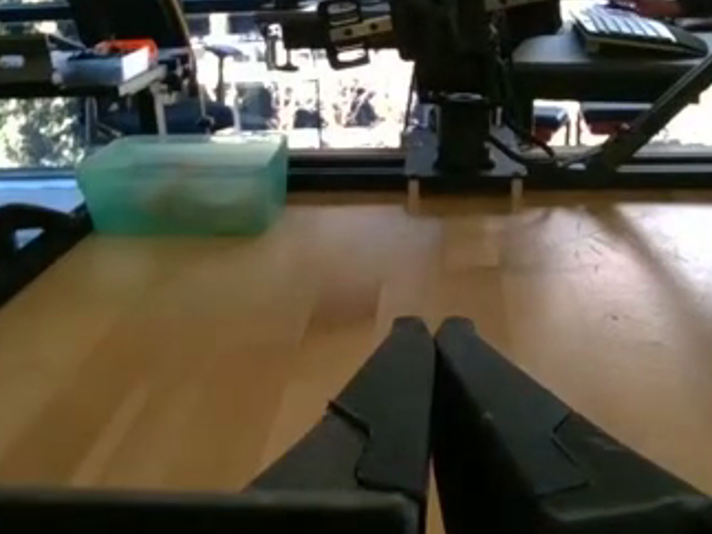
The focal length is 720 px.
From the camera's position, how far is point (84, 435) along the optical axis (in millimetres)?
400

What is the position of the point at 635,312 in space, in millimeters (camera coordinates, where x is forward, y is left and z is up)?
(502, -197, -32)

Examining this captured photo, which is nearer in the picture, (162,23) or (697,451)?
(697,451)

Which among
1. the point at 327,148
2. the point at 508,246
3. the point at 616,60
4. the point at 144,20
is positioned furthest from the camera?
the point at 144,20

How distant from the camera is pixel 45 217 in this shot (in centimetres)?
66.6

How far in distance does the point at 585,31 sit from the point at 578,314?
0.775 metres

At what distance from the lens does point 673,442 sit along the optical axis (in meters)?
0.372

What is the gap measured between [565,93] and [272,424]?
2.716 ft

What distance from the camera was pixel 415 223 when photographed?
67.9cm

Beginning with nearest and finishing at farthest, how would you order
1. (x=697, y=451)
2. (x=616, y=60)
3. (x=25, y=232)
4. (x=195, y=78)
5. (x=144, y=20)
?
(x=697, y=451) → (x=25, y=232) → (x=616, y=60) → (x=144, y=20) → (x=195, y=78)

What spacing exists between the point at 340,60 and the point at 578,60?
62.4 cm

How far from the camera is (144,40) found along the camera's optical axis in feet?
7.771

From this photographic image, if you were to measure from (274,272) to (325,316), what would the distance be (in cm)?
9.2

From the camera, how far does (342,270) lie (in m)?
0.588

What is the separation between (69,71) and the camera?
203.9cm

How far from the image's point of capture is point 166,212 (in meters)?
0.676

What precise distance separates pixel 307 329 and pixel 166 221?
9.75 inches

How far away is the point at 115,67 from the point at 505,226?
1701mm

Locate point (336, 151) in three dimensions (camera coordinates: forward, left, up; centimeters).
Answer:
(84.5, 2.4, 13.8)

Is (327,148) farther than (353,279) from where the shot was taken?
Yes

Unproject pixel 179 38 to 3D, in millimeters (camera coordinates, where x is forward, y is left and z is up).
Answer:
(2622, 658, 851)

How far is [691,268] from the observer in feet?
1.851

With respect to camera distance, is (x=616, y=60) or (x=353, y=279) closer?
(x=353, y=279)
